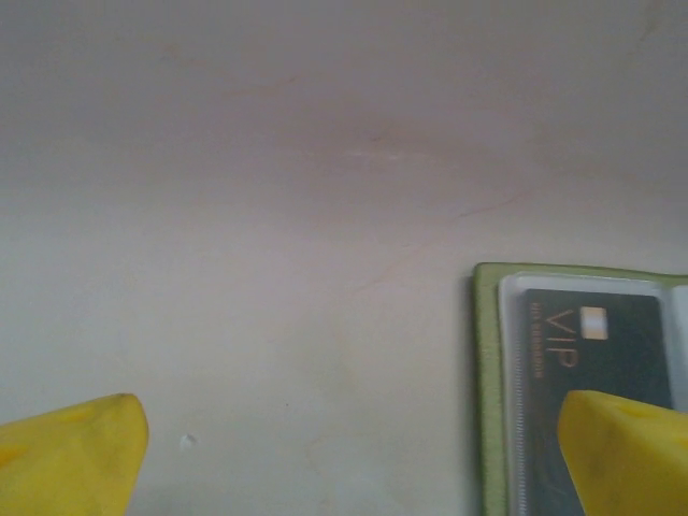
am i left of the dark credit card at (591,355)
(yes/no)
Yes.
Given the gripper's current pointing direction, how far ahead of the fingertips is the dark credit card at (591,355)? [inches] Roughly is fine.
2 in.
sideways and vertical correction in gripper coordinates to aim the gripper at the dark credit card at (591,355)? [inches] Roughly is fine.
Right by 3 in, then down by 1 in.
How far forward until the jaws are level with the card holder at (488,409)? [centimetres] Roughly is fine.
4 cm.
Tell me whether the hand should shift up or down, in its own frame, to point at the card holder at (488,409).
Down.
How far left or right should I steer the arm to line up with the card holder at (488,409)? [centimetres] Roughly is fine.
Right by 5 cm.
